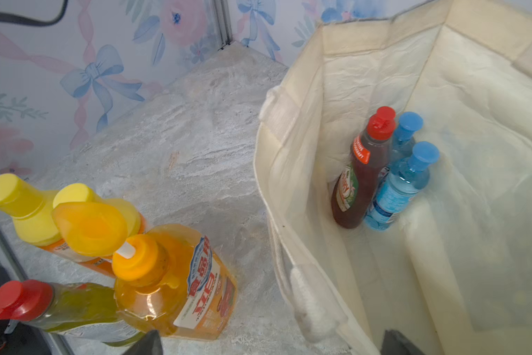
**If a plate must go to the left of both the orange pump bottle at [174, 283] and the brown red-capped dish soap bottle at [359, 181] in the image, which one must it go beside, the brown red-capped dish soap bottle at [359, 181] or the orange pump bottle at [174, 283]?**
the orange pump bottle

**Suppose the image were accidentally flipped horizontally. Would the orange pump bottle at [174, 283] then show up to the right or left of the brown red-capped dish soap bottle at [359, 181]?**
right

